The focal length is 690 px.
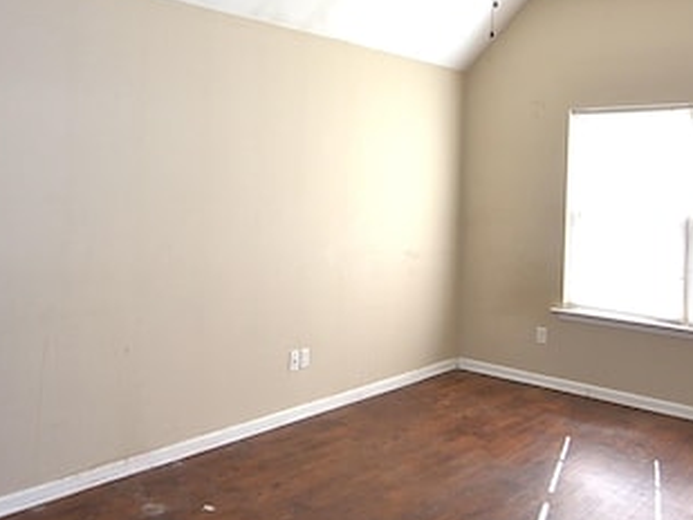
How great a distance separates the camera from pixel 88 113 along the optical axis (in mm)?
3170

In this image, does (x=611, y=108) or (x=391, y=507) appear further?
(x=611, y=108)

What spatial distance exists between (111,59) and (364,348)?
2724mm

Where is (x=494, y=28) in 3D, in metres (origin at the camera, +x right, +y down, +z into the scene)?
(1.16, -1.84, 5.39)

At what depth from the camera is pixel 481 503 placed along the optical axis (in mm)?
3447

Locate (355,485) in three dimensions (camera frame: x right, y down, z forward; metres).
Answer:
(0.03, 1.12, 3.57)

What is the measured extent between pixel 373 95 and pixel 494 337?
7.33 feet

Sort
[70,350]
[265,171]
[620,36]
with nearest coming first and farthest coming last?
1. [70,350]
2. [265,171]
3. [620,36]

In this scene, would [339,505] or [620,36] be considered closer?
[339,505]

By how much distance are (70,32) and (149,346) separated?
1.62 m

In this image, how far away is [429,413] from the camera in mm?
4750

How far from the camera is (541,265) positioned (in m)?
5.46

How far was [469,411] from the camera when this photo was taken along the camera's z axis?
482 centimetres

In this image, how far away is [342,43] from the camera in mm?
4555

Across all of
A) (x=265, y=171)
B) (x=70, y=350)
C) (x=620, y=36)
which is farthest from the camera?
(x=620, y=36)

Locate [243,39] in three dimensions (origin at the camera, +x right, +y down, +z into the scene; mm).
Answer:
(-605, -1289, 3873)

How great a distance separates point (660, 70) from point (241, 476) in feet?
12.5

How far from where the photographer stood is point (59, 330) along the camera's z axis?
3.17 metres

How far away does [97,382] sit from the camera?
335 centimetres

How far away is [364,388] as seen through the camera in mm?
5042

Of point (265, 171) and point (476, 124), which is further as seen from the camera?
point (476, 124)

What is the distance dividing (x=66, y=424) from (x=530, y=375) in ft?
11.8

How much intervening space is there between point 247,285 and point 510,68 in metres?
2.91
